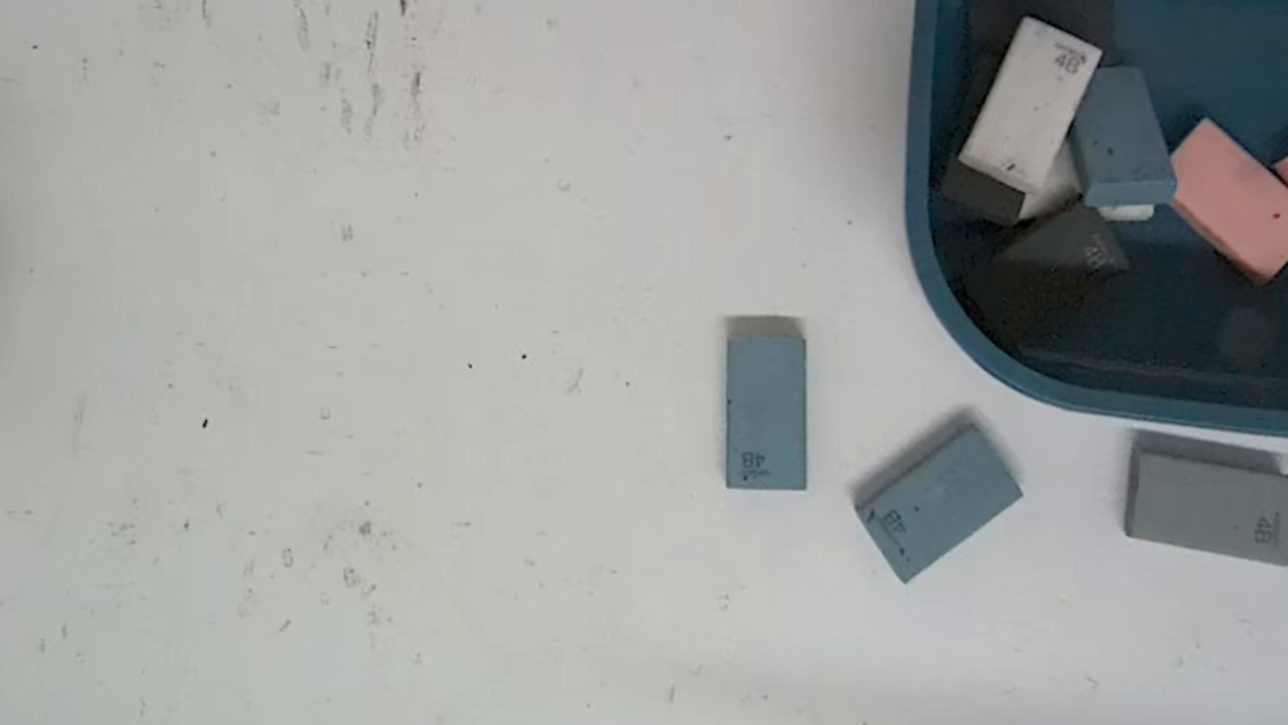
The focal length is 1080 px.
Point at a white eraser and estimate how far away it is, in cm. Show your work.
Location: (1022, 129)
Opposite edges: (998, 181), (1065, 34)
Apparent span = sqrt((1065 - 998)^2 + (181 - 34)^2) = 162 px
Actual span ≈ 4.6 cm
Depth = focal length * actual span / apparent span = 1080 * 4.6 / 162 = 30.7 cm
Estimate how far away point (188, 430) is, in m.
0.37
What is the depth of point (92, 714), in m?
0.35
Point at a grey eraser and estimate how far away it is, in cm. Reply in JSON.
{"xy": [765, 350], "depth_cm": 33.9}
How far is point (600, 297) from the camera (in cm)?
35.7
